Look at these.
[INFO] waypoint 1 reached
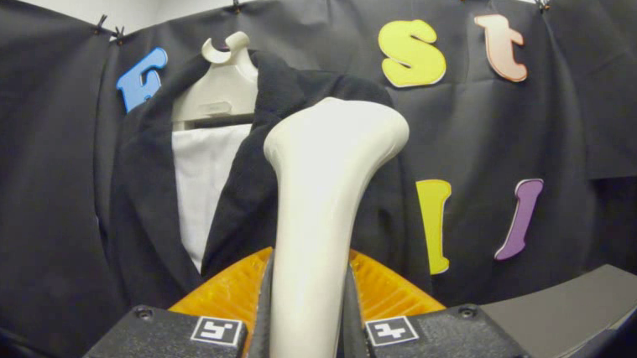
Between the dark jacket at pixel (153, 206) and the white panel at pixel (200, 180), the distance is 0.069 m.
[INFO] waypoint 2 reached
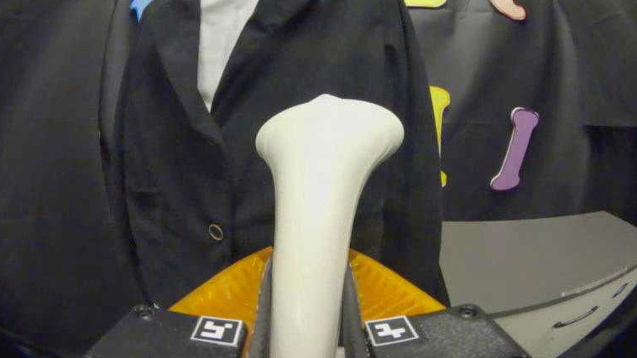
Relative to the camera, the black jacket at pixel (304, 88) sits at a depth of 0.263 m.
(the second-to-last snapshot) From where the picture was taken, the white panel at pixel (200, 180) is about 0.289 m away.
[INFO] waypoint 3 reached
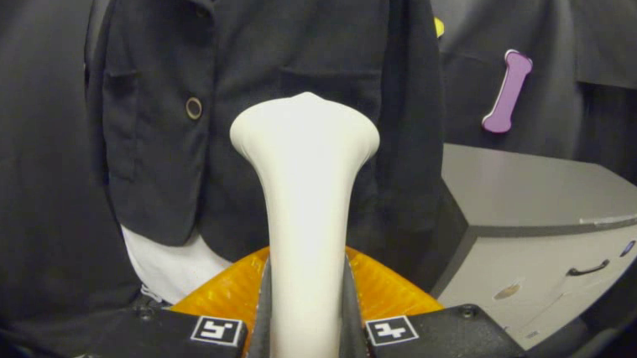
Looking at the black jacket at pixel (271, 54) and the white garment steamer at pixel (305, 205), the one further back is the black jacket.
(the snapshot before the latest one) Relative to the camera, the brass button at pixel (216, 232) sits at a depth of 0.290 m.
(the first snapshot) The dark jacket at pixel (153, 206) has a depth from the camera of 0.269 m.
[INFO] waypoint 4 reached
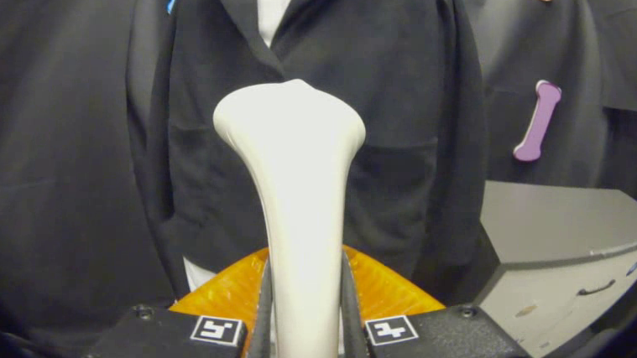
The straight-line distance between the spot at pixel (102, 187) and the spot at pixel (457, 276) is 1.075 m.
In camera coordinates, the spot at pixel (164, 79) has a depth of 0.327 m.
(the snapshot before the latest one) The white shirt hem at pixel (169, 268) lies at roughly 0.344 m from the camera.
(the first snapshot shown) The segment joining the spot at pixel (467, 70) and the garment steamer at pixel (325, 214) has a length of 0.752 m.
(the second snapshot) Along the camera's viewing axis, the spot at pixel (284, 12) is 0.238 m out.
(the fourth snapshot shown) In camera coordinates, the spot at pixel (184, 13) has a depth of 0.279 m.
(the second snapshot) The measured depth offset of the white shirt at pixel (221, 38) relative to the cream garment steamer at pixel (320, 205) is 0.150 m.
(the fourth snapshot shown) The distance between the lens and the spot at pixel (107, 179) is 0.768 m.
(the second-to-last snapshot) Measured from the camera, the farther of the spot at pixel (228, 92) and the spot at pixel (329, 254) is the spot at pixel (228, 92).
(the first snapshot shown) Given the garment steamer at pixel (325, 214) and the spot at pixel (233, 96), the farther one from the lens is the spot at pixel (233, 96).
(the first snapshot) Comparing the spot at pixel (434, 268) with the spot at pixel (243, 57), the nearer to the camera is the spot at pixel (243, 57).
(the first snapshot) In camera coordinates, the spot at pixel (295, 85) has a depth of 0.282 m.
